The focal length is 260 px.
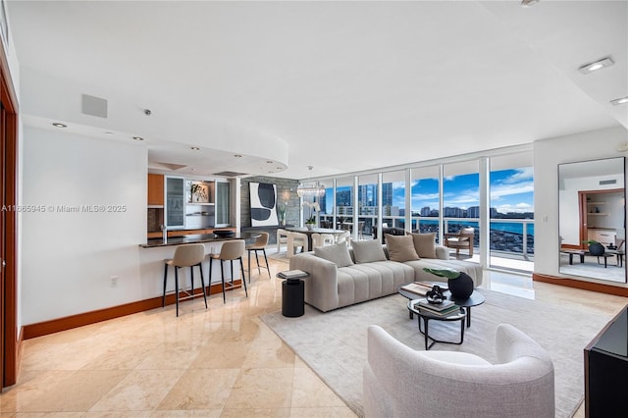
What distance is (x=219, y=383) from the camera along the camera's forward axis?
211 centimetres

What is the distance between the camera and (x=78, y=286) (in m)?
3.11

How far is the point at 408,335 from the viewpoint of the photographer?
2859 millimetres

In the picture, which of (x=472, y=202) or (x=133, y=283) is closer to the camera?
(x=133, y=283)

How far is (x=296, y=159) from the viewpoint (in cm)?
678

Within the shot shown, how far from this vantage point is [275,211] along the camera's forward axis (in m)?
9.41

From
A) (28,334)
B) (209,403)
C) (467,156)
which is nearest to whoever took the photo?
(209,403)

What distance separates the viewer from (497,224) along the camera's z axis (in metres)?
6.12

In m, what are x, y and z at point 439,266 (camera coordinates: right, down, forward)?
(1.97, 0.91, 4.18)

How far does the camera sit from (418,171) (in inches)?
300

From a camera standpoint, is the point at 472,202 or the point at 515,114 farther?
the point at 472,202

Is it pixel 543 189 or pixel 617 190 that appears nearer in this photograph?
pixel 617 190

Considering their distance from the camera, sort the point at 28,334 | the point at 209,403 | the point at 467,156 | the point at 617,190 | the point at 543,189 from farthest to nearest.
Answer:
the point at 467,156 → the point at 543,189 → the point at 617,190 → the point at 28,334 → the point at 209,403

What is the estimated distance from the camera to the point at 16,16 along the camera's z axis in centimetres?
181

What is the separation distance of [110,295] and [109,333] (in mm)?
555

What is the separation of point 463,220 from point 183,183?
7.14 meters

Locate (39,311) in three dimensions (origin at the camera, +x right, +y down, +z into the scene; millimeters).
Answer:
(-2993, 1119, 2891)

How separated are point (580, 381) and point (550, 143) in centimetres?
439

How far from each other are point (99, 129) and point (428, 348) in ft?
13.5

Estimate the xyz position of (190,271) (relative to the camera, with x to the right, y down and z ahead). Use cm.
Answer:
(-186, 94, 400)

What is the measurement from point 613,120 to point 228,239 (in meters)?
6.13

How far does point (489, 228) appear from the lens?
5.96m

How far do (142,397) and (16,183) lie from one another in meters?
2.04
